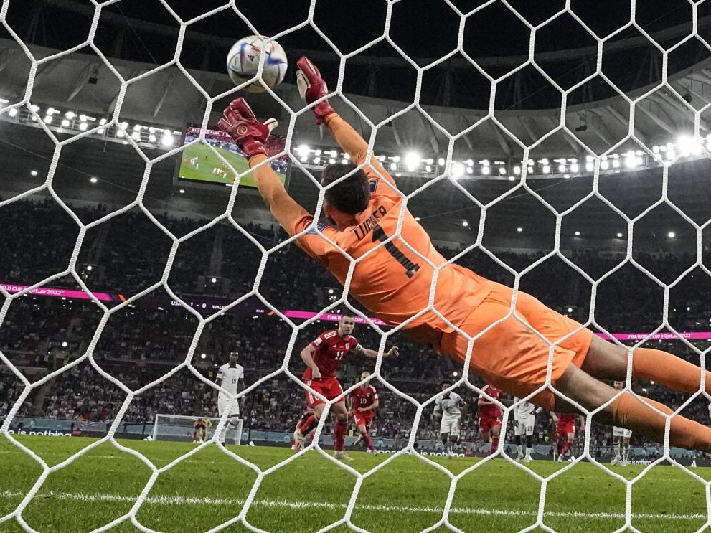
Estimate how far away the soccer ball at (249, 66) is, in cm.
269.3
